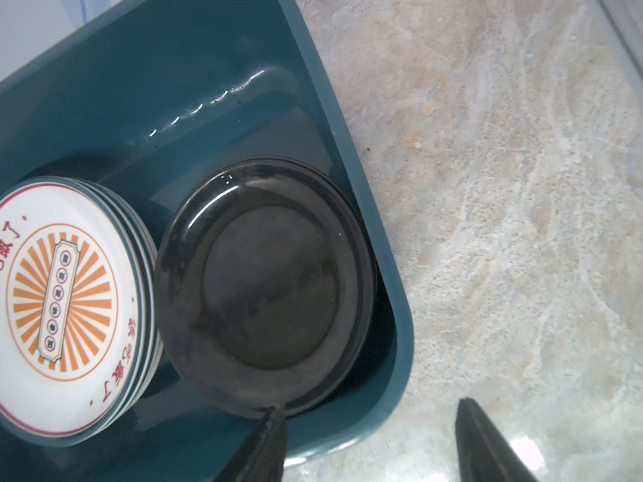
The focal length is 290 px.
(1) If the camera turned toward the plastic bin at [196, 89] and badly overshot, from which edge of the view would the plastic bin at [196, 89] leave, left or right?
a) left b) right
Solution: b
(2) On which side should I place a label so it sits over the plastic bin at [196, 89], left or right?
a) right b) left
Solution: b
